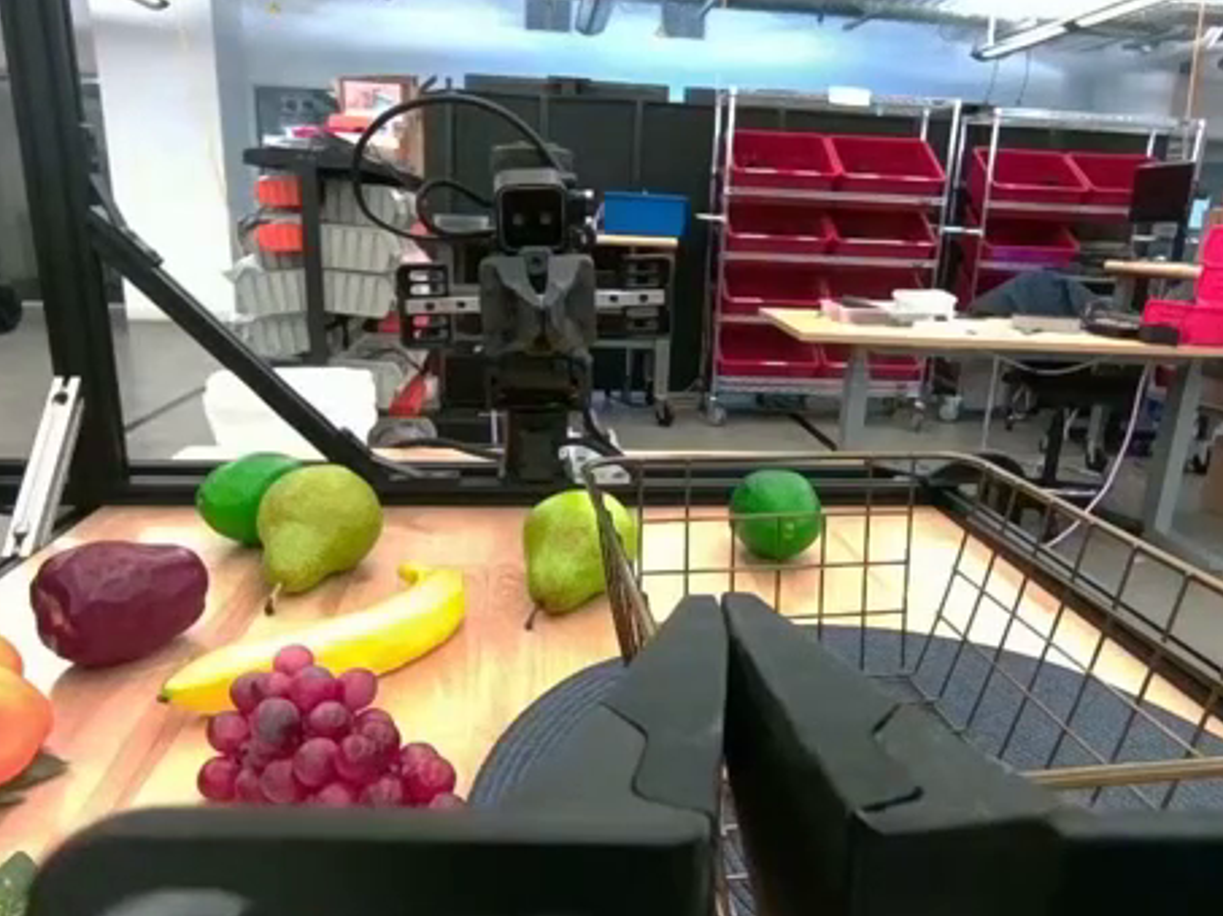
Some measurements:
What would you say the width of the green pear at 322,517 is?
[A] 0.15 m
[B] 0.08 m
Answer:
[B]
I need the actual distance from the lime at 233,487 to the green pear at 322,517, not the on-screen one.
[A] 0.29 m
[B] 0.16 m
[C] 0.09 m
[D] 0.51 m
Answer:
[C]
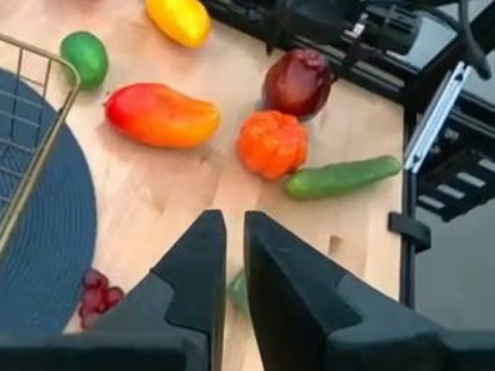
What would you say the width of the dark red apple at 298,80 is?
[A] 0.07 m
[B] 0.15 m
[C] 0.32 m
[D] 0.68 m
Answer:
[A]
